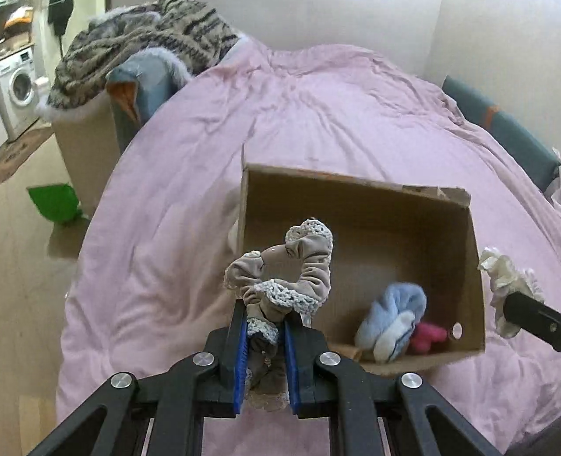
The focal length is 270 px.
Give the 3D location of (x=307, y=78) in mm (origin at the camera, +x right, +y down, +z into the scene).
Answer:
(137, -710, 1139)

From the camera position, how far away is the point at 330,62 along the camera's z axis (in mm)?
1237

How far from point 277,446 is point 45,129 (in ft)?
9.06

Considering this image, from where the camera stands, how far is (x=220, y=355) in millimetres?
80

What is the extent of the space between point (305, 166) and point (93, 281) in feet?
1.44

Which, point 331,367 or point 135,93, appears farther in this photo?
point 135,93

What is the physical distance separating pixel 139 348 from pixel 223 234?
0.631 feet

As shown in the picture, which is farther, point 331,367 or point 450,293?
point 450,293

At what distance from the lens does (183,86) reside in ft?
1.97

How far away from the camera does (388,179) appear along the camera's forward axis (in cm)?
56.2

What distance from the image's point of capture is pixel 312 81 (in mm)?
1104

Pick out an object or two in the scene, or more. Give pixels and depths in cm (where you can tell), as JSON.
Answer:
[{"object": "white scrunchie", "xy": [505, 283]}, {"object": "pink duvet", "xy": [312, 112], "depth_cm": 83.3}, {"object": "green bin", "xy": [53, 200], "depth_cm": 80.5}, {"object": "open cardboard box", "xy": [356, 196], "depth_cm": 28.5}, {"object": "patterned blanket", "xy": [146, 42], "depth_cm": 47.6}, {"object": "washing machine", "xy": [20, 89]}]

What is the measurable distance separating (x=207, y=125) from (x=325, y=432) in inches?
23.19

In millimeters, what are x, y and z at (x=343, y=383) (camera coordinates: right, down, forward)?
(18, 44, 66)

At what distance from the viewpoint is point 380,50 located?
141.0 cm

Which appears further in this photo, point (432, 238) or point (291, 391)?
point (432, 238)

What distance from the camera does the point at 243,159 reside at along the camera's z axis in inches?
20.20

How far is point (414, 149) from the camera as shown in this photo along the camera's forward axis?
29.29 inches
